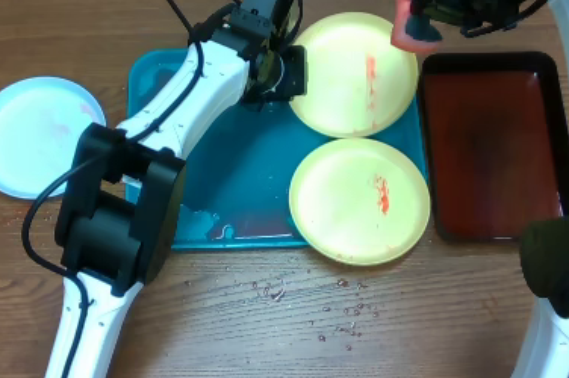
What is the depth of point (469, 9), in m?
0.65
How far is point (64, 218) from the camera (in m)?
0.59
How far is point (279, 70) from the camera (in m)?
0.86
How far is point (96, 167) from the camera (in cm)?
57.5
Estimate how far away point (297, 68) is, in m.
0.88
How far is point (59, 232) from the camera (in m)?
0.60
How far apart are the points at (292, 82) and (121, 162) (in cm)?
34.5
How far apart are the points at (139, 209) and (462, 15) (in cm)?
35.6
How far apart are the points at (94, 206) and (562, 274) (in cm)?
36.9
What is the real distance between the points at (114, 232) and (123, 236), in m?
0.009
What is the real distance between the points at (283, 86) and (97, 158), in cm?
37.5
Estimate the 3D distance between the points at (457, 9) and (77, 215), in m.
0.40
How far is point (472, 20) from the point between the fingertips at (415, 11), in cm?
9.7
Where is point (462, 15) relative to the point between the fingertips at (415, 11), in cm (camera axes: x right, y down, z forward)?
2.0, 2.7, -9.3
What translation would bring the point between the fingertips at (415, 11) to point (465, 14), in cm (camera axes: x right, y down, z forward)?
2.2, 2.6, -9.6
